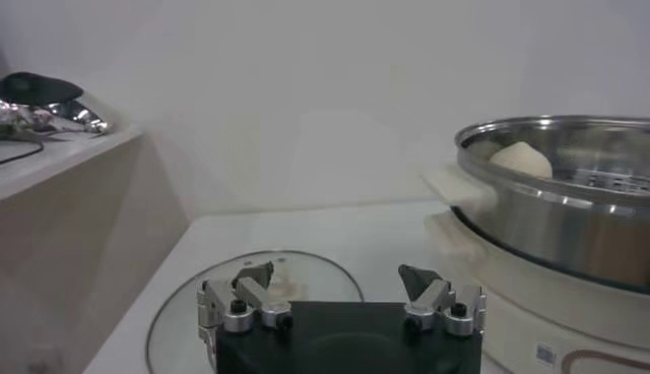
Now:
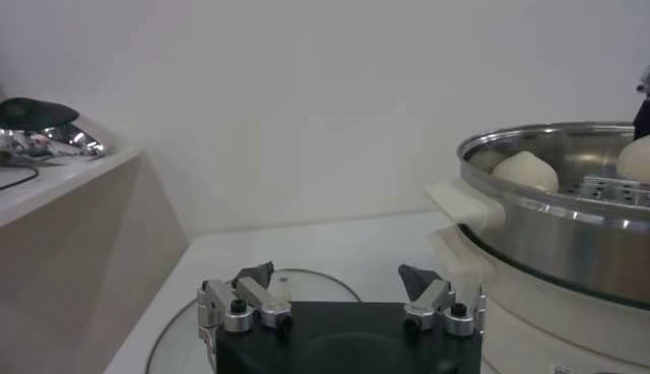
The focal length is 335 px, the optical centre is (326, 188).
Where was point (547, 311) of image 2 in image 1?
[534, 292]
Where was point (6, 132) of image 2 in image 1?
[10, 106]
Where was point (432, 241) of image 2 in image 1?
[426, 225]
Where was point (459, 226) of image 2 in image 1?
[453, 209]
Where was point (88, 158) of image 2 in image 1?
[92, 135]
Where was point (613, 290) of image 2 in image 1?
[596, 272]
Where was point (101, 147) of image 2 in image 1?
[104, 125]
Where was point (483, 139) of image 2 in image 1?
[481, 129]
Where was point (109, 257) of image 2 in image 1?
[109, 235]
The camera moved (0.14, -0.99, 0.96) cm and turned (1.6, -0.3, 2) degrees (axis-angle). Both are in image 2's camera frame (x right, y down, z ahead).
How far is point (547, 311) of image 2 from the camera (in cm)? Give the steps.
Same point in image 1: (534, 292)
Lens distortion: small
With the camera's turn undone = (534, 292) rotated by (-1.6, 0.3, -2) degrees = (542, 295)
Shift in y = 295 − 311 = -16 px
Pixels from centre = 295 − 188 = 107 px
Depth = (focal length × move down − pixels from centre × move ahead) / shift = (335 × (-0.99) − 107 × 0.96) / (-16) = (-331.65 − 102.72) / (-16) = -434.37 / (-16) = 27.1 cm
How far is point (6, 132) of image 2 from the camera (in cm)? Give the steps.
Same point in image 1: (10, 106)
Lens distortion: small
With the camera's turn undone = (10, 106) rotated by (-1.6, 0.3, -2) degrees = (13, 127)
Shift in x = 13 − 6 = 7 px, too small to triangulate
Depth by eye ≈ 57.2 cm
